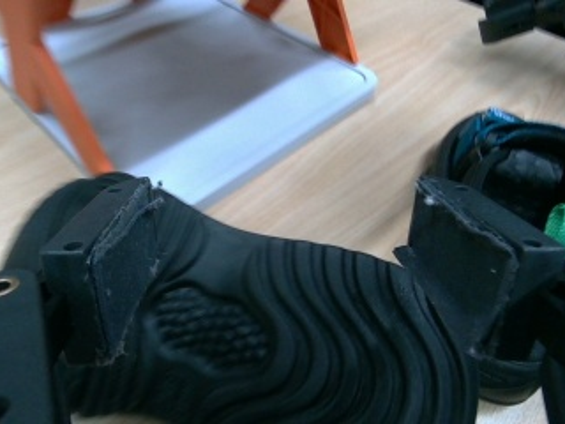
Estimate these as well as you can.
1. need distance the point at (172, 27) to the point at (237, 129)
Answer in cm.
16.3 centimetres
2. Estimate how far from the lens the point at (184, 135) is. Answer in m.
0.270 metres
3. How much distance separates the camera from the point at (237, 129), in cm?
27.9 centimetres
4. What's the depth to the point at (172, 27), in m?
0.363 metres
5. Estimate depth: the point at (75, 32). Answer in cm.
34.1 centimetres
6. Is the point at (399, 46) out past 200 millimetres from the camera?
yep
